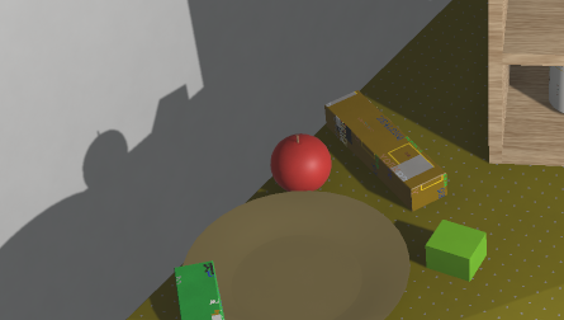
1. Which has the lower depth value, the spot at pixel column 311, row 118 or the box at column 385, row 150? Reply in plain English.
That's the box at column 385, row 150.
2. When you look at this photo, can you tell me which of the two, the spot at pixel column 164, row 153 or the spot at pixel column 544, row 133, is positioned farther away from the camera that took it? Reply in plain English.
My answer is the spot at pixel column 164, row 153.
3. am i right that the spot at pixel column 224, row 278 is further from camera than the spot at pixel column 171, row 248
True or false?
False
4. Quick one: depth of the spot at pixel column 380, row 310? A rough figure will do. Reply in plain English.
The camera is 1.4 meters from the spot at pixel column 380, row 310.
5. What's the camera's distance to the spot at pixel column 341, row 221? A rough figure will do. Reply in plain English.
The spot at pixel column 341, row 221 sits about 1.5 meters away.
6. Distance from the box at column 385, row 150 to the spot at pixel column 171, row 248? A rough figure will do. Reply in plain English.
I get 0.6 meters.
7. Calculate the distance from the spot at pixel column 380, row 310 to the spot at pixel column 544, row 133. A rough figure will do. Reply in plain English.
My estimate is 0.3 meters.
